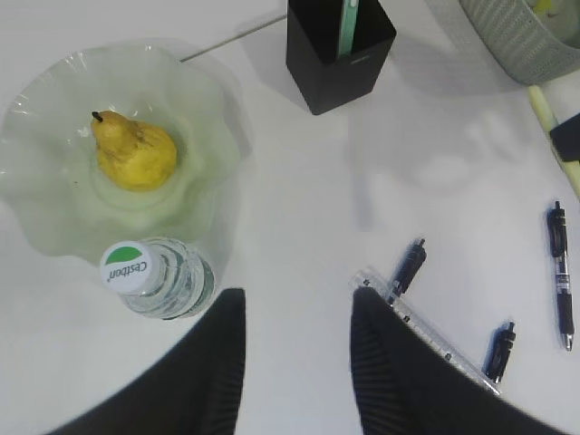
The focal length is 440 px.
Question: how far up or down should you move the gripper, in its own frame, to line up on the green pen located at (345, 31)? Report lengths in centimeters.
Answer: 7.2 cm up

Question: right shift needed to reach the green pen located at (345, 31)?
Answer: yes

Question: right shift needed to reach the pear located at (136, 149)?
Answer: no

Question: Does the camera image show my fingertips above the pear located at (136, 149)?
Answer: no

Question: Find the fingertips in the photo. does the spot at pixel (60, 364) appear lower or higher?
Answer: lower

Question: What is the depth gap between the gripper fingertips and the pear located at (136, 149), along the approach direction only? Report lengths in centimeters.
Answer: about 28.6 cm

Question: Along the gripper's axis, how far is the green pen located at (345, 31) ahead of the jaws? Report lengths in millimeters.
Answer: about 362 mm

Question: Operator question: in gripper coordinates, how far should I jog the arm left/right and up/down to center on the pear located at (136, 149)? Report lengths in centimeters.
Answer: 14.2 cm left, 2.6 cm down

